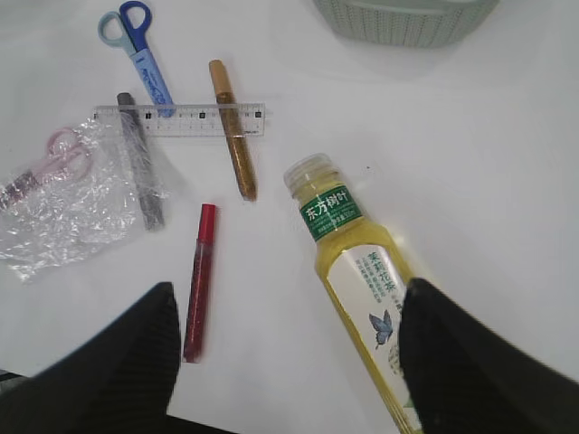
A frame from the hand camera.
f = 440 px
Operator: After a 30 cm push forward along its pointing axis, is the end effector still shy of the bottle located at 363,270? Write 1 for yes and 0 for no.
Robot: 0
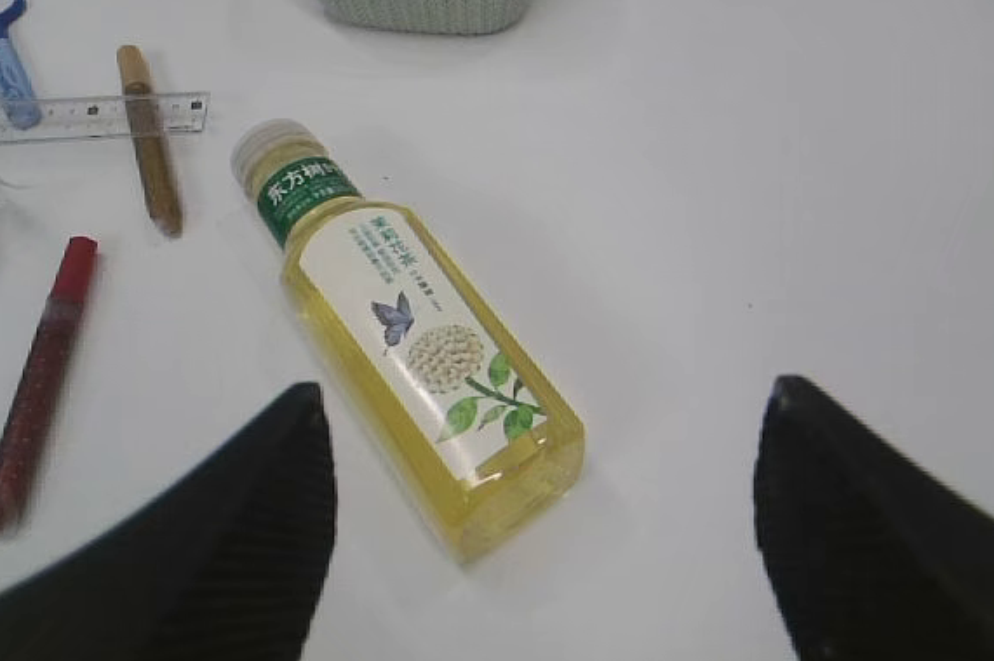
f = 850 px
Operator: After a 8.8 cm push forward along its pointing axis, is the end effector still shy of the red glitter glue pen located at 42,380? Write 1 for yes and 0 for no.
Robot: 1
